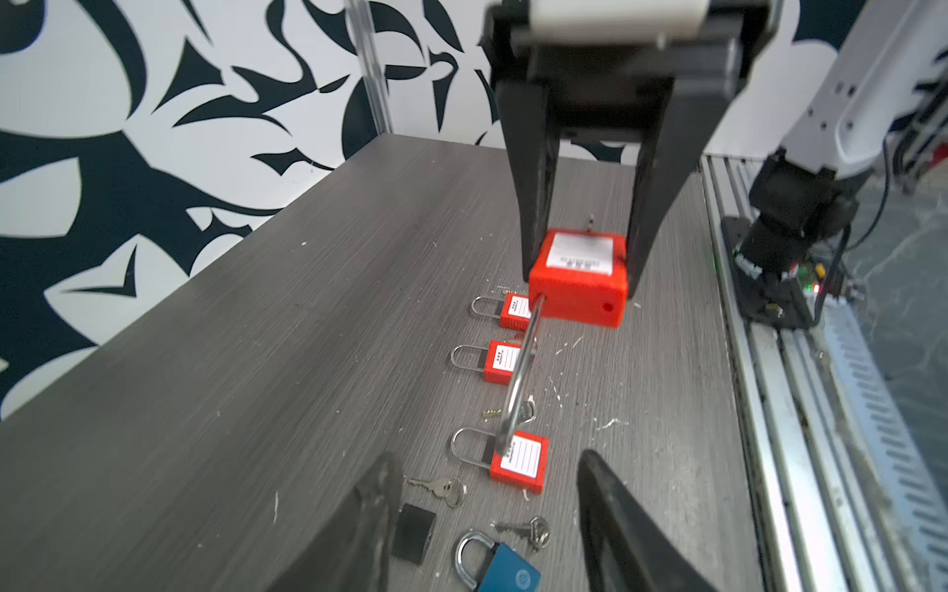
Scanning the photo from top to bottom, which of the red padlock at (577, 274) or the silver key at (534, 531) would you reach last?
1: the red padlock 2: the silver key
2: the silver key
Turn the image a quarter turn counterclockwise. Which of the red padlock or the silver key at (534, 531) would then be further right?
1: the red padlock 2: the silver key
2: the silver key
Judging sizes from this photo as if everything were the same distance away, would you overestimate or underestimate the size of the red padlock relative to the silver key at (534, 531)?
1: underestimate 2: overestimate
2: overestimate
